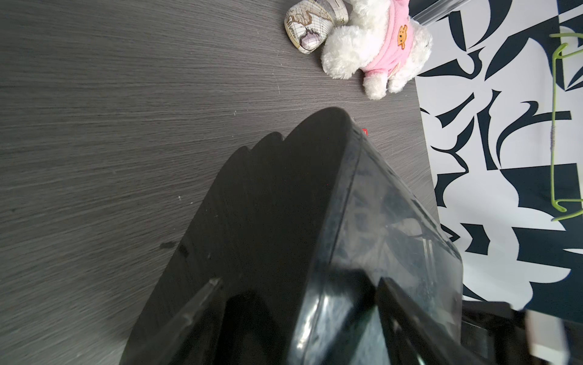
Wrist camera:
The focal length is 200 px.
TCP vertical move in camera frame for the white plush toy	up
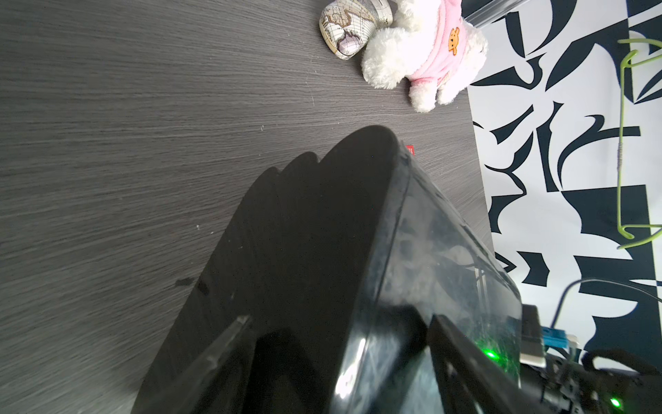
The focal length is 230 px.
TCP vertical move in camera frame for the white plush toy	up
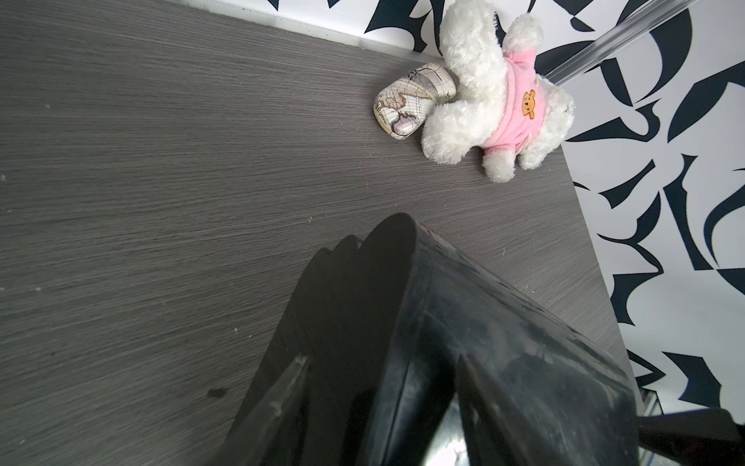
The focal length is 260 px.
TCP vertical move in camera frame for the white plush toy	up
